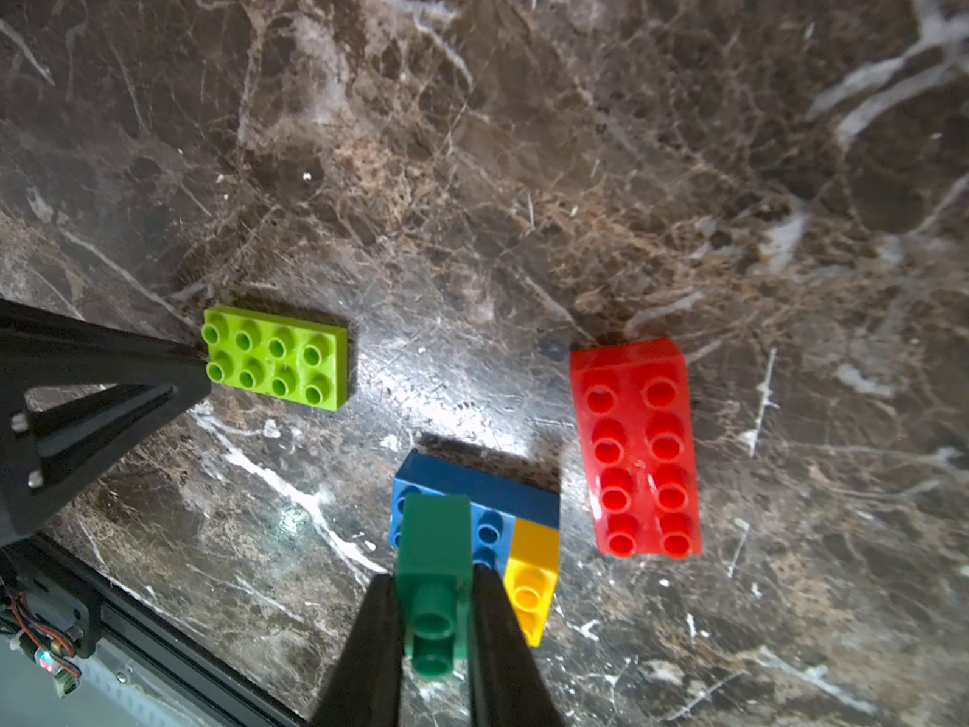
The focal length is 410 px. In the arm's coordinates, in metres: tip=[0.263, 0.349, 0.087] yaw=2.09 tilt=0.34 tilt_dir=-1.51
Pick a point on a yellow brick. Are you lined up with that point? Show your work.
Yellow brick: pixel (532, 568)
Going straight down, the gripper lands at: (437, 594)
Gap right in the image ~ 0.020 m
Gap up in the image ~ -0.022 m (measured in the arm's xy plane; from this camera angle, the point appears above the landing spot)
Image right, in the arm's axes = (cos(yaw), sin(yaw)) = (cos(2.09), sin(2.09)) = (-0.496, 0.868)
Image up, in the arm's axes = (-sin(yaw), cos(yaw)) = (-0.868, -0.496)
Move = gap right * image right + gap up * image up = 0.020 * (-0.496, 0.868) + (-0.022) * (-0.868, -0.496) = (0.009, 0.028) m
New position = tip + move = (0.263, 0.349) + (0.009, 0.028) = (0.272, 0.377) m
Distance to move = sqrt(0.009**2 + 0.028**2) = 0.029 m
Lined up (within 0.02 m)? 0.029 >= 0.02, so no
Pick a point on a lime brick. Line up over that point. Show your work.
Lime brick: pixel (280, 357)
Going straight down, the gripper lands at: (437, 594)
Gap right in the image ~ -0.086 m
Gap up in the image ~ 0.027 m
Image right, in the arm's axes = (cos(yaw), sin(yaw)) = (cos(2.09), sin(2.09)) = (-0.496, 0.868)
Image up, in the arm's axes = (-sin(yaw), cos(yaw)) = (-0.868, -0.496)
Move = gap right * image right + gap up * image up = -0.086 * (-0.496, 0.868) + 0.027 * (-0.868, -0.496) = (0.019, -0.088) m
New position = tip + move = (0.263, 0.349) + (0.019, -0.088) = (0.282, 0.261) m
Distance to move = sqrt(0.019**2 + (-0.088)**2) = 0.090 m
Already lined up (within 0.02 m)? 0.090 >= 0.02, so no
